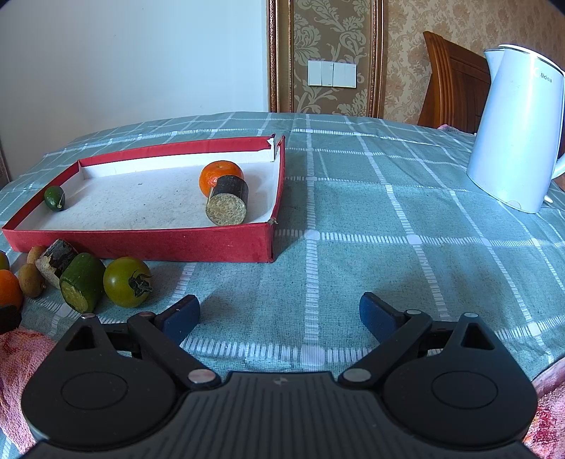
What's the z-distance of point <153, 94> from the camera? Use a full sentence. The depth of point <153, 94> is 29.7 in.
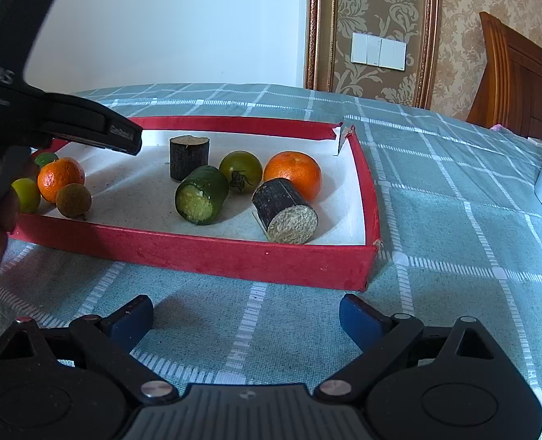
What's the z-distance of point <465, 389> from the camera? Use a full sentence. The depth of point <465, 389> is 1.9 in.
